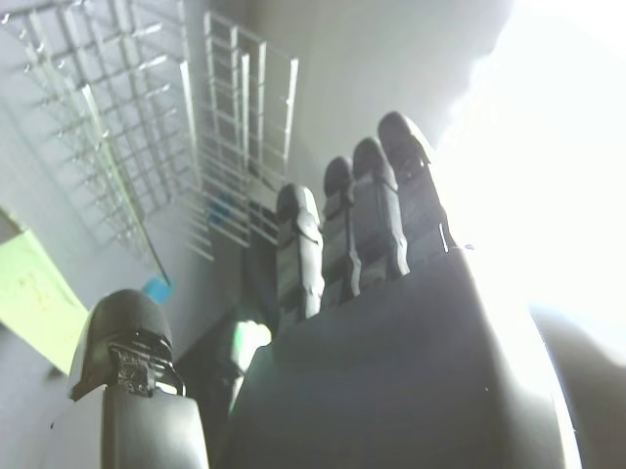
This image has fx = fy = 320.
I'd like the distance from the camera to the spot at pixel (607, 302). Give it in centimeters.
~55.2 cm
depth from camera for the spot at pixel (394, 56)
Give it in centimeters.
~33.3 cm
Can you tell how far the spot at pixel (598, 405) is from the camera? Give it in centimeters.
~66.8 cm
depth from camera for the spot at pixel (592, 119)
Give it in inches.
~13.3 in
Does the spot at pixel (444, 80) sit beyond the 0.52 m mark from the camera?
no
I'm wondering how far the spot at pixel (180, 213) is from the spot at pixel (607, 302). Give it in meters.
~0.715 m
